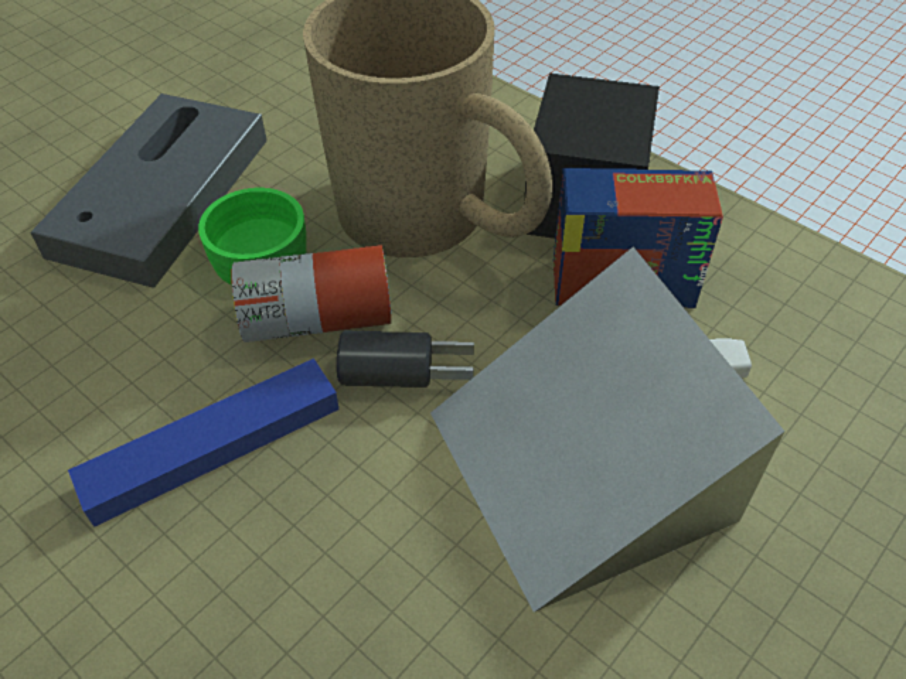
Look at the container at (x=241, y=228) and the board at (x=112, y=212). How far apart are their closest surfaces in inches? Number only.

0.5

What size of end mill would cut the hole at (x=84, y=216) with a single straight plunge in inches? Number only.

0.3

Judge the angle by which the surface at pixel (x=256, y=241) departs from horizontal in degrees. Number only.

0

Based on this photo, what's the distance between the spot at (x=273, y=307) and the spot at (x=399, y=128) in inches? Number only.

3.4

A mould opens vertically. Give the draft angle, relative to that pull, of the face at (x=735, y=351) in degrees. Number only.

86

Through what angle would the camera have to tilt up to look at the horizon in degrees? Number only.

50

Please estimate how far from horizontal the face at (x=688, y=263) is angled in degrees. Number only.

90

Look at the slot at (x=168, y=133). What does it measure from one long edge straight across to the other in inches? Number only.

0.5

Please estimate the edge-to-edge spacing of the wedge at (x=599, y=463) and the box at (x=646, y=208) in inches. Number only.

0.8

